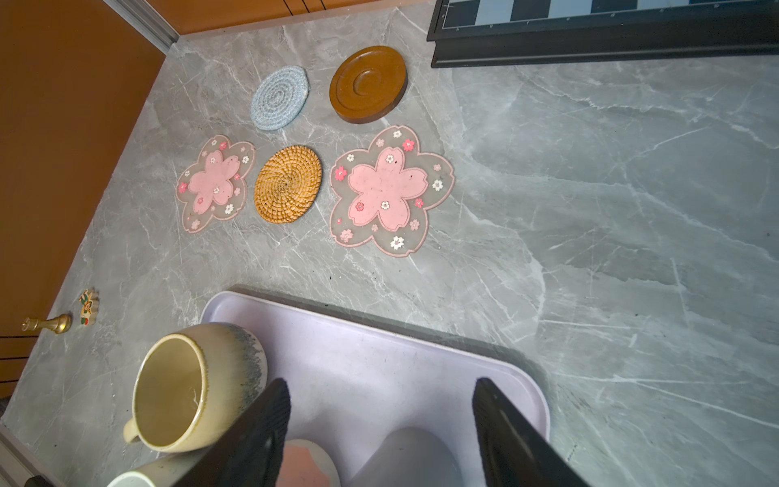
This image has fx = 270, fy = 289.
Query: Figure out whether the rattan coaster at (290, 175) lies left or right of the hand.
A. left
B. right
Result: A
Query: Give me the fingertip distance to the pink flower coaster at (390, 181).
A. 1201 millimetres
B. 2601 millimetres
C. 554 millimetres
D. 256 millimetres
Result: D
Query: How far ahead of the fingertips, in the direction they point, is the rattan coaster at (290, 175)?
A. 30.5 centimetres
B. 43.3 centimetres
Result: A
